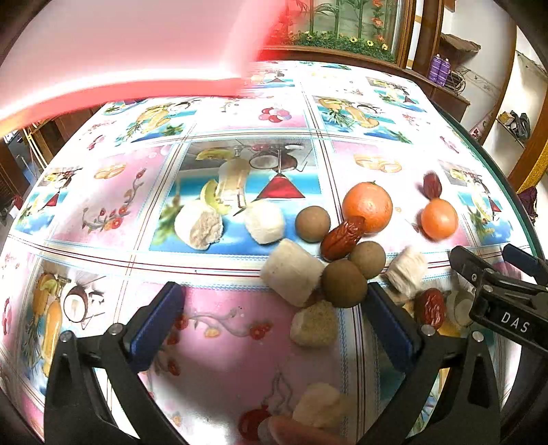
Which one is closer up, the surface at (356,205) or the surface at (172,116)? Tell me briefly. The surface at (356,205).
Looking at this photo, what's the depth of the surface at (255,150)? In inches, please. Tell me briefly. Somewhere near 7.3 inches.
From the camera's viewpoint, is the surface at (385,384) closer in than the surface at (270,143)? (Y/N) Y.
